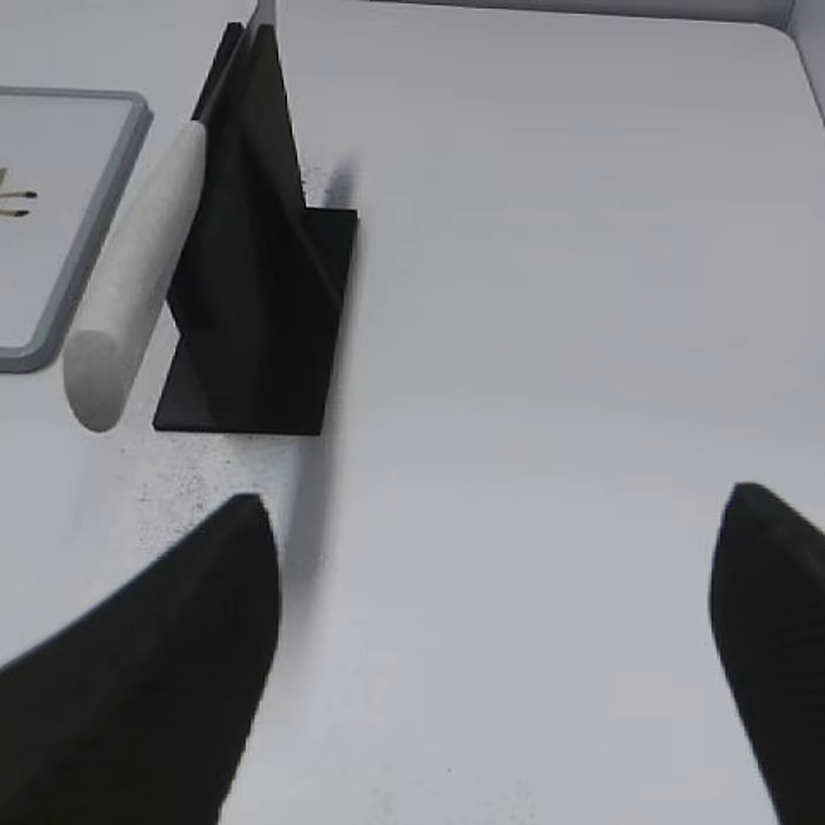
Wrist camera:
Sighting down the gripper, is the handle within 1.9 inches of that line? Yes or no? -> no
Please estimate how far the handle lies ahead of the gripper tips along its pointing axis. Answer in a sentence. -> The forward offset of the handle from the gripper's fingertips along the gripper's pointing direction is 6.2 inches.
